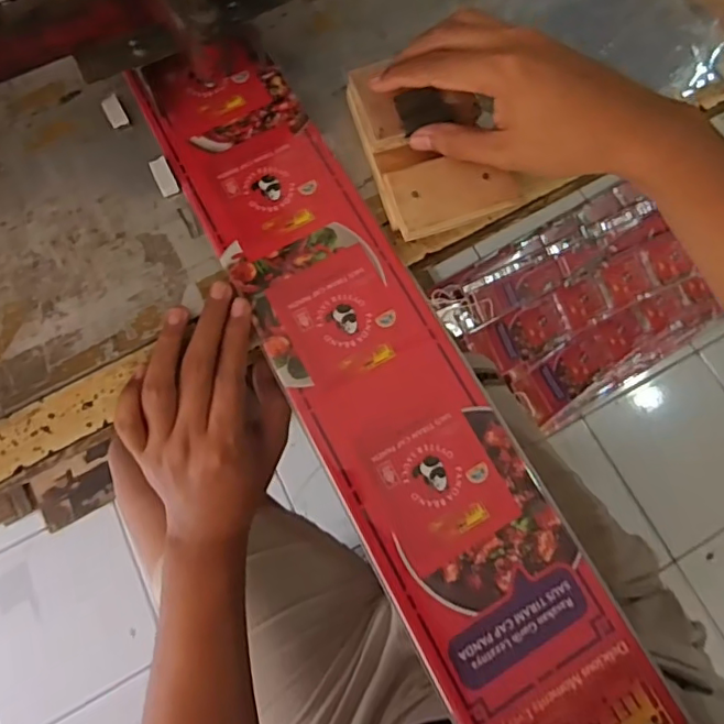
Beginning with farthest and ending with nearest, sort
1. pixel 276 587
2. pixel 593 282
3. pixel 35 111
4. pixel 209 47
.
pixel 593 282 > pixel 276 587 > pixel 35 111 > pixel 209 47

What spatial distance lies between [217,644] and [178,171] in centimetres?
31.8

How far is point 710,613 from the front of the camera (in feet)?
4.225

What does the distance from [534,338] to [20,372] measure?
1.057m

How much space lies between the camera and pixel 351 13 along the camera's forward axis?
1.479ft

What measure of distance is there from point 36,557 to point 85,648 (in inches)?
7.49

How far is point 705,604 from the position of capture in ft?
4.237

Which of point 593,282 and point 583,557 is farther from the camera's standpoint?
point 593,282

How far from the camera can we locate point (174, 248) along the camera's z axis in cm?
40.1

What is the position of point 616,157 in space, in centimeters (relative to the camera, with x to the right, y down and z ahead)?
(14.5, -11.8, 34.0)

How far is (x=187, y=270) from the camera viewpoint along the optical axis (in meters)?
0.398

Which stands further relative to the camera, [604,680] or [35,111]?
[35,111]

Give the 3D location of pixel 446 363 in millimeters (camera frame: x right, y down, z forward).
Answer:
(52, -2, 395)

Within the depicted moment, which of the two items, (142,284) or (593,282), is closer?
(142,284)

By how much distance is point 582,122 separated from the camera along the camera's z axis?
330 mm

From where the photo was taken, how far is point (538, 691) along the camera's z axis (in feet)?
1.206

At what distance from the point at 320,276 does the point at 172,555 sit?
0.693 ft

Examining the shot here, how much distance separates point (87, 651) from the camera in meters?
1.222

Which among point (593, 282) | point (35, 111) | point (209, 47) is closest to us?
point (209, 47)

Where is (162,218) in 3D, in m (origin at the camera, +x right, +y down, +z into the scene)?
(-0.138, -0.100, 0.405)

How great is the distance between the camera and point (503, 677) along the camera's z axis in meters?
0.368

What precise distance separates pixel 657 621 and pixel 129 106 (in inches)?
22.20

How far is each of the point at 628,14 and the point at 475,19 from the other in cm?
19.6
